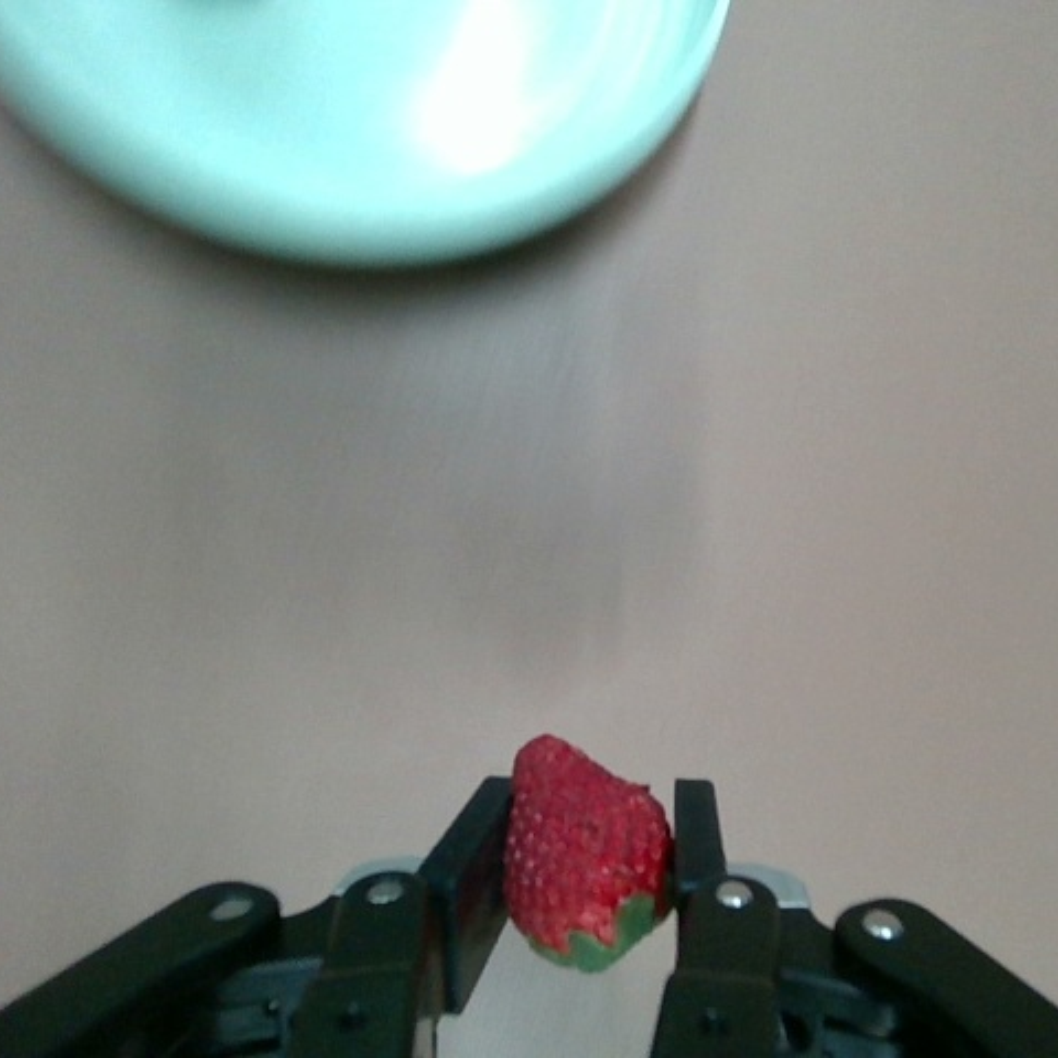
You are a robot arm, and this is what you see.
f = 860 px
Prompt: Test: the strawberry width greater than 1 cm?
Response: yes

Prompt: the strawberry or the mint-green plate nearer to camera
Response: The strawberry is nearer.

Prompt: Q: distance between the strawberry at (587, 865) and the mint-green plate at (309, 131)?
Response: Just about 20 cm.

